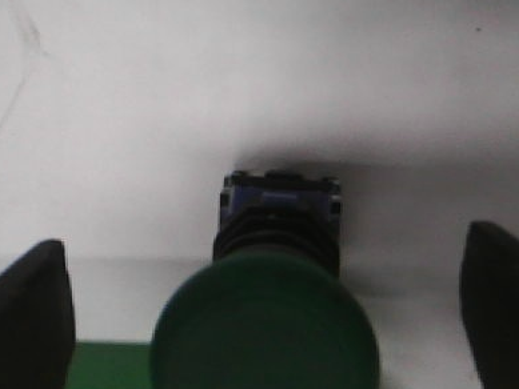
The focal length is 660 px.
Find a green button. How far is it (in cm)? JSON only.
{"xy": [266, 344], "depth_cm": 10.8}
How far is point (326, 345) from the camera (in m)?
0.107
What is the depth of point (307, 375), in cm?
10.8
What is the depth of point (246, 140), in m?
0.184
